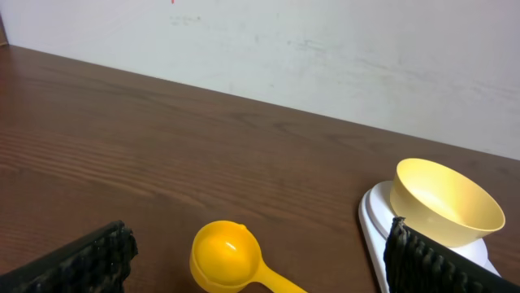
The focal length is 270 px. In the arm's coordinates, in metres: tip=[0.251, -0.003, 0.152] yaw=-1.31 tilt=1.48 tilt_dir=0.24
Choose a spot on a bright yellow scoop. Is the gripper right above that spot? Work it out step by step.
Bright yellow scoop: at (231, 260)
Where the gripper would land: below the image
Offset right in the image ≈ 0.004 m
Offset up in the image ≈ 0.090 m
Image right, in the arm's axes = (cos(yaw), sin(yaw)) = (cos(-1.31), sin(-1.31)) = (0.258, -0.966)
Image up, in the arm's axes = (-sin(yaw), cos(yaw)) = (0.966, 0.258)
Move = offset right · image right + offset up · image up = 0.004 · (0.258, -0.966) + 0.090 · (0.966, 0.258) = (0.088, 0.019) m
Target = tip + move = (0.251, -0.003) + (0.088, 0.019) = (0.339, 0.016) m
Distance to move = √(0.088² + 0.019²) = 0.090 m
Lined up (within 0.02 m)? 0.090 ≥ 0.02, so no
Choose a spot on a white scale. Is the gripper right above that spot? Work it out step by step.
White scale: at (373, 232)
Where the gripper would land: below the image
Offset right in the image ≈ 0.166 m
Offset up in the image ≈ 0.147 m
Image right, in the arm's axes = (cos(yaw), sin(yaw)) = (cos(-1.31), sin(-1.31)) = (0.258, -0.966)
Image up, in the arm's axes = (-sin(yaw), cos(yaw)) = (0.966, 0.258)
Move = offset right · image right + offset up · image up = 0.166 · (0.258, -0.966) + 0.147 · (0.966, 0.258) = (0.185, -0.122) m
Target = tip + move = (0.251, -0.003) + (0.185, -0.122) = (0.436, -0.125) m
Distance to move = √(0.185² + (-0.122)²) = 0.222 m
Lined up (within 0.02 m)? 0.222 ≥ 0.02, so no
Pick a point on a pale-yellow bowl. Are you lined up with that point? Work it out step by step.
Pale-yellow bowl: at (443, 202)
Where the gripper would land: below the image
Offset right in the image ≈ 0.271 m
Offset up in the image ≈ 0.193 m
Image right, in the arm's axes = (cos(yaw), sin(yaw)) = (cos(-1.31), sin(-1.31)) = (0.258, -0.966)
Image up, in the arm's axes = (-sin(yaw), cos(yaw)) = (0.966, 0.258)
Move = offset right · image right + offset up · image up = 0.271 · (0.258, -0.966) + 0.193 · (0.966, 0.258) = (0.256, -0.212) m
Target = tip + move = (0.251, -0.003) + (0.256, -0.212) = (0.507, -0.215) m
Distance to move = √(0.256² + (-0.212)²) = 0.332 m
Lined up (within 0.02 m)? 0.332 ≥ 0.02, so no
